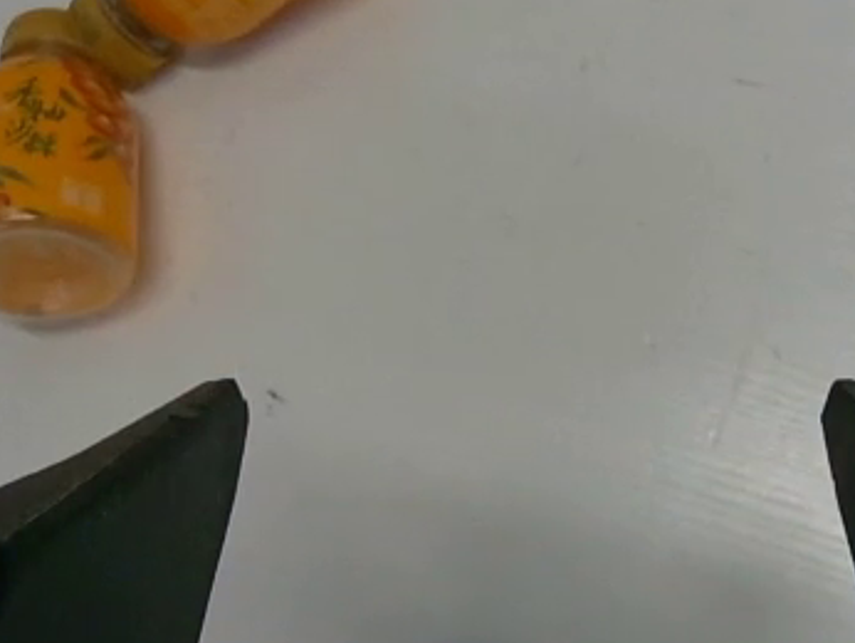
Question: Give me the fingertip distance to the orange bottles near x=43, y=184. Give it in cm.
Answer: Around 24.5 cm

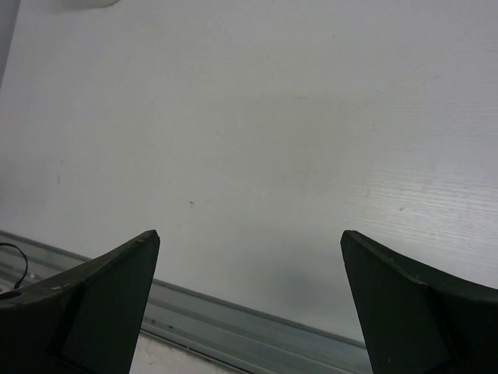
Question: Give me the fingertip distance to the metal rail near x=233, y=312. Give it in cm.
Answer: Around 27.2 cm

